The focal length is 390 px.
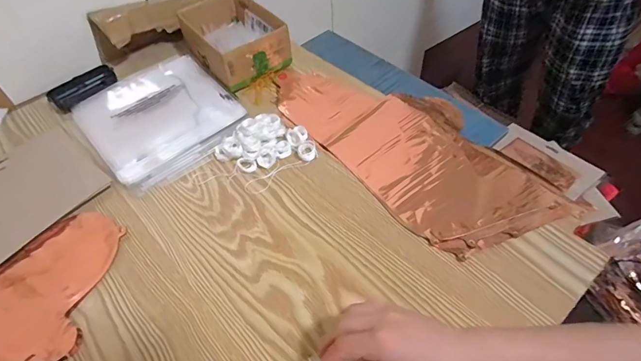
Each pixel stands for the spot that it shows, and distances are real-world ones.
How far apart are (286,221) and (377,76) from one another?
34.1 cm

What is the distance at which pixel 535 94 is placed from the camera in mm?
1149

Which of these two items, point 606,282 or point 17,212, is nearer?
point 17,212

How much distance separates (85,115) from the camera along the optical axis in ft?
2.023

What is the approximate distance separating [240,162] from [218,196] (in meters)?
0.057

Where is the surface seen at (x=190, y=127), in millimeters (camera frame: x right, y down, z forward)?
(-200, -81, 597)

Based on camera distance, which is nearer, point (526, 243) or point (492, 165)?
point (526, 243)

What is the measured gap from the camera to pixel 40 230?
0.512 metres

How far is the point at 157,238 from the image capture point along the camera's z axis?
1.578ft

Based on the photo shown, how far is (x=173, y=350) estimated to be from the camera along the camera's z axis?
0.393m

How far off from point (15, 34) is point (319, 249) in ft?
1.976

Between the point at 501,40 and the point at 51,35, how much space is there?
1.063m

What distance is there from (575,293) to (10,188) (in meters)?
0.725

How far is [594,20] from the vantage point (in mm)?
921

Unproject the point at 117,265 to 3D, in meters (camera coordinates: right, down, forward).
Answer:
(-0.245, 0.102, 0.460)

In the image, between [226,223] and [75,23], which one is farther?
[75,23]

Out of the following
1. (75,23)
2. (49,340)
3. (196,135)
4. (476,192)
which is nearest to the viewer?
(49,340)

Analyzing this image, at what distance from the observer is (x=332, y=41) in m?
0.741

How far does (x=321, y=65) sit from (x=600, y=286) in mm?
655

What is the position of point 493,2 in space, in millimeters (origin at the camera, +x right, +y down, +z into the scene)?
(447, -459, 1045)

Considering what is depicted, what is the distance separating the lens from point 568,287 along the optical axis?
16.30 inches

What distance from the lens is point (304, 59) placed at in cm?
69.7

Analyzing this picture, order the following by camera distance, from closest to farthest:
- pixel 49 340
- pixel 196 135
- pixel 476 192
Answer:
pixel 49 340 < pixel 476 192 < pixel 196 135
